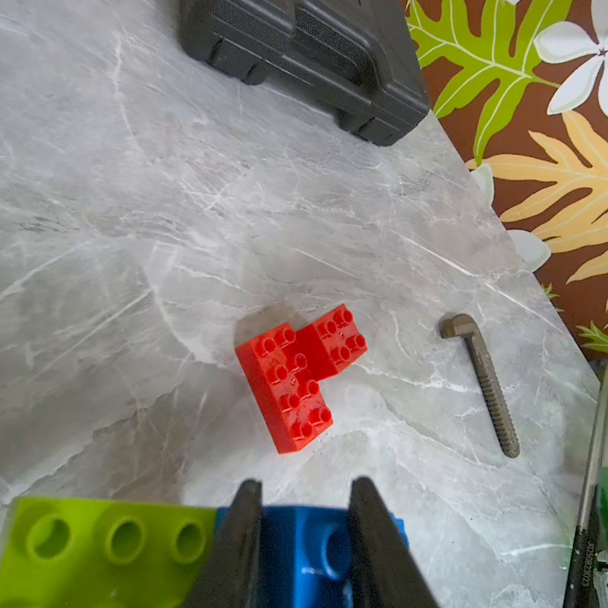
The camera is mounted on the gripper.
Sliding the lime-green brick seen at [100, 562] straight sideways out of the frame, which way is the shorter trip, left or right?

Left.

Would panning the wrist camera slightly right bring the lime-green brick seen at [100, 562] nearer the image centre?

No.

